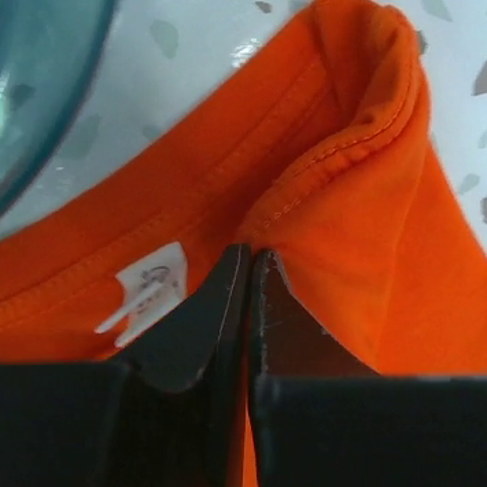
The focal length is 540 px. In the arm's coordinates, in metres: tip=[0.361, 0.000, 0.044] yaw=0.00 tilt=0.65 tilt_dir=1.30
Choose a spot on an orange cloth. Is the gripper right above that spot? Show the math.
Orange cloth: pixel (307, 161)
Where the gripper would land: (238, 228)
Gap right in the image ≈ 0.019 m
Gap up in the image ≈ 0.025 m
Image right, in the arm's axes = (cos(yaw), sin(yaw)) = (cos(0.00), sin(0.00)) = (1.000, 0.000)
Image up, in the arm's axes = (-sin(yaw), cos(yaw)) = (0.000, 1.000)
Move = gap right * image right + gap up * image up = 0.019 * (1.000, 0.000) + 0.025 * (0.000, 1.000) = (0.019, 0.025) m
New position = tip + move = (0.361, 0.000) + (0.019, 0.025) = (0.380, 0.025) m
Distance to move = sqrt(0.019^2 + 0.025^2) = 0.031 m
Lined up (within 0.02 m)? 0.031 >= 0.02, so no
